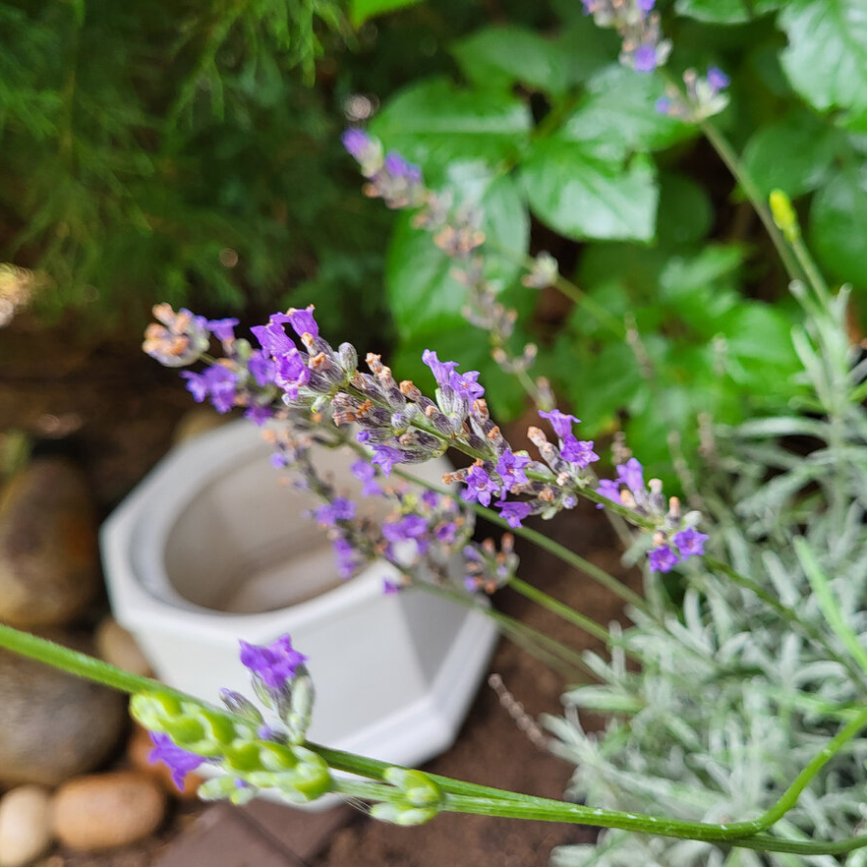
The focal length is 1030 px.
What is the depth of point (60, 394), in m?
0.692
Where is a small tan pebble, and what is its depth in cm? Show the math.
Location: (106, 810)
Edges: (52, 820), (164, 798)
Size in the image = √((164 - 52)² + (820 - 798)²) = 114 px
Physical size ≈ 5.9 cm
Distance from the camera = focal length × physical size / size in the image = 1030 × 5.9 / 114 = 53.3 cm
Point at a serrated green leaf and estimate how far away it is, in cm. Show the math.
Location: (433, 267)
Edges: (395, 322), (514, 181)
Size in the image = √((514 - 395)² + (322 - 181)²) = 185 px
Physical size ≈ 7.6 cm
Distance from the camera = focal length × physical size / size in the image = 1030 × 7.6 / 185 = 42.3 cm
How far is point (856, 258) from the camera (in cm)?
42.8
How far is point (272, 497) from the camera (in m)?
0.598
